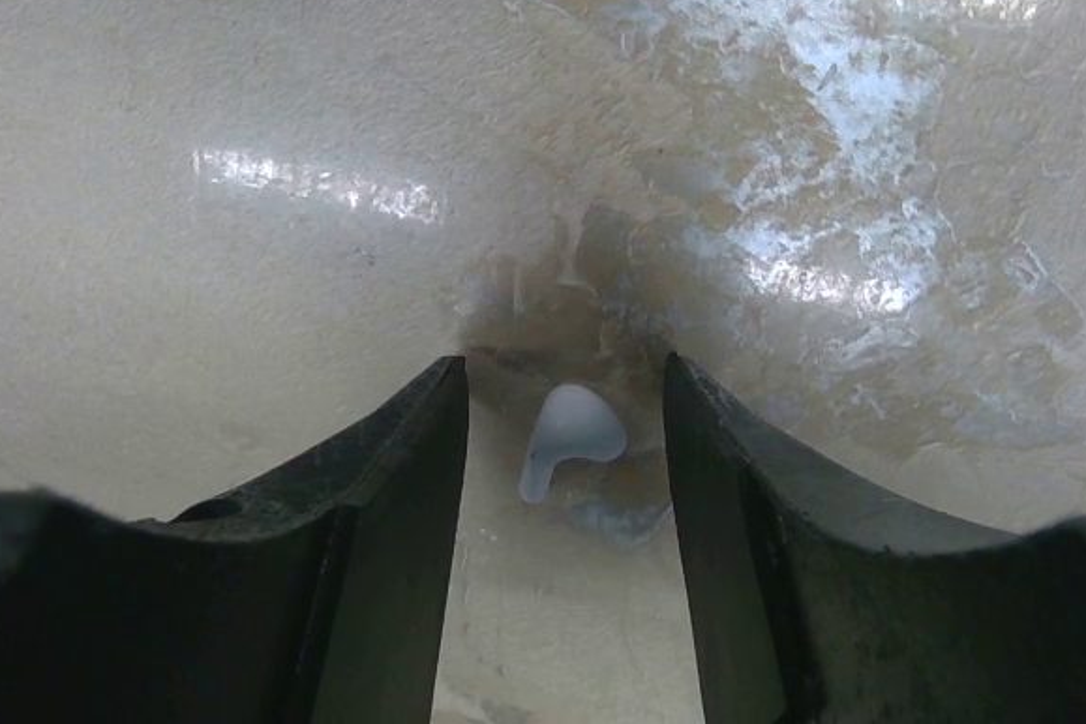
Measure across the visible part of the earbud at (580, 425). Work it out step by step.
Physical size ≈ 2.2 cm
Edge pixels: (525, 457), (610, 409)
Size in pixels = √((610 − 525)² + (457 − 409)²) = 98 px
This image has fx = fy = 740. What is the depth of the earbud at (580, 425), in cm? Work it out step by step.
Depth = focal length × physical size ÷ size in pixels = 740 × 2.2 ÷ 98 = 16.6 cm
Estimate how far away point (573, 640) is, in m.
0.179
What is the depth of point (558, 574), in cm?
17.2
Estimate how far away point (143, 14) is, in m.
0.132
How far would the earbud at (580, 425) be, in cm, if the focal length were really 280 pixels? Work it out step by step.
Depth = focal length × physical size ÷ size in pixels = 280 × 2.2 ÷ 98 = 6.3 cm
